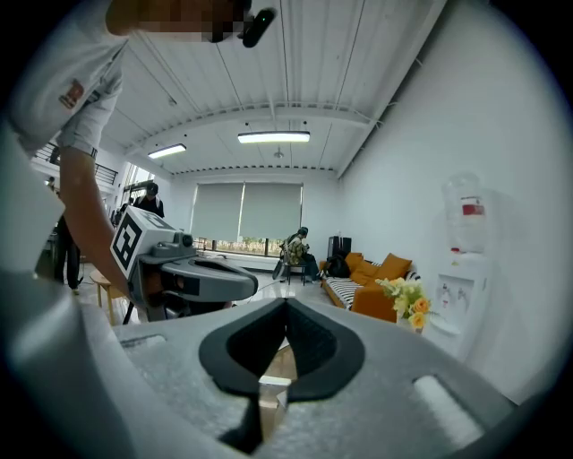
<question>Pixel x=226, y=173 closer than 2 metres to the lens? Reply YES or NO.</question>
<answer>NO.</answer>
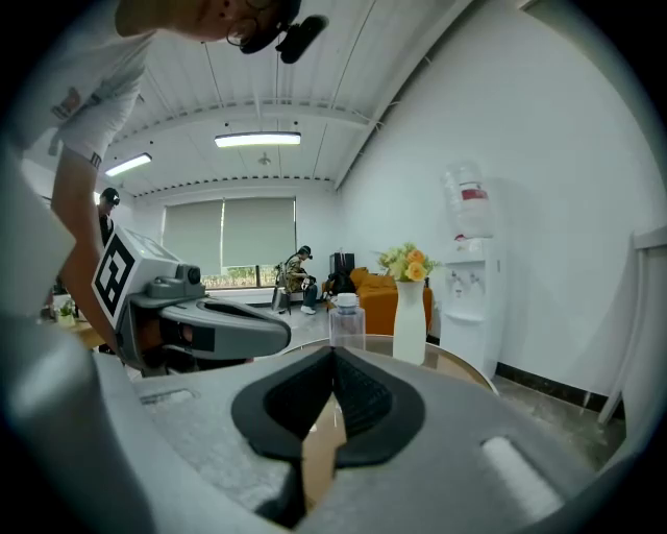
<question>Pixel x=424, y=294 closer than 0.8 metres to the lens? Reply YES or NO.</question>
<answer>NO.</answer>
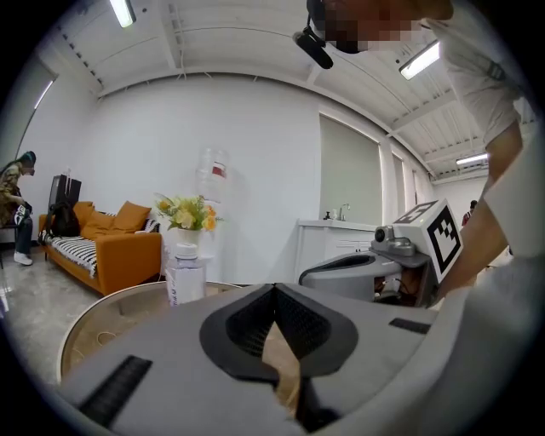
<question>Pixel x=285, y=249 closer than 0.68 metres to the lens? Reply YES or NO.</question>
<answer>NO.</answer>
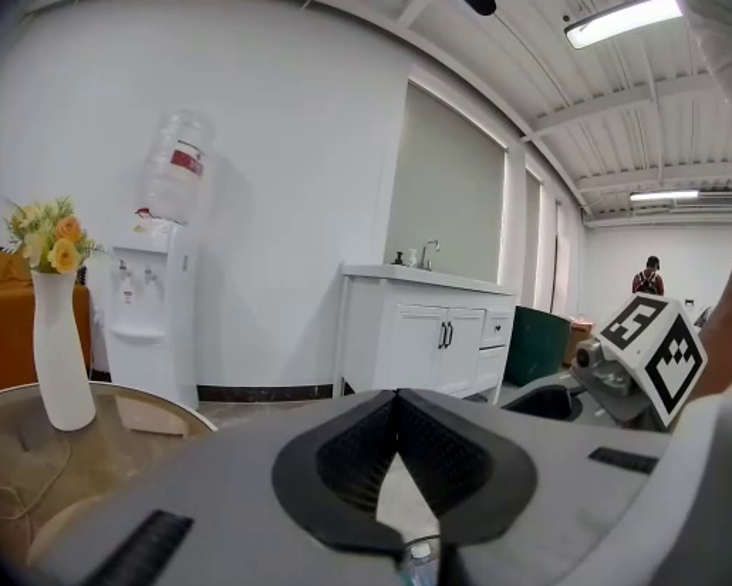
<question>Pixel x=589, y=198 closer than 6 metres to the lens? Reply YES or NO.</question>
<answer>YES.</answer>
